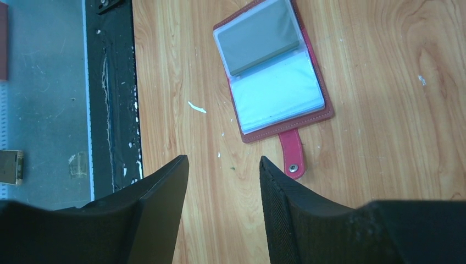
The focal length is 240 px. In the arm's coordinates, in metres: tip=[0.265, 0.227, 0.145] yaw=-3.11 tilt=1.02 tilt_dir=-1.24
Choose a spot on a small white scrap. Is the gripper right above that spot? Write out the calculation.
Small white scrap: pixel (194, 107)
Going straight down, the gripper lands at: (275, 157)
Offset right in the image: about -0.112 m
Offset up in the image: about 0.067 m
Image right, in the arm's axes = (cos(yaw), sin(yaw)) = (cos(-3.11), sin(-3.11)) = (-1.000, -0.032)
Image up, in the arm's axes = (-sin(yaw), cos(yaw)) = (0.032, -1.000)
Move = offset right * image right + offset up * image up = -0.112 * (-1.000, -0.032) + 0.067 * (0.032, -1.000) = (0.114, -0.063) m
Goal = tip + move = (0.265, 0.227) + (0.114, -0.063) = (0.379, 0.164) m
Distance to move = sqrt(0.114^2 + (-0.063)^2) = 0.130 m
Lined up (within 0.02 m)? 0.130 >= 0.02, so no
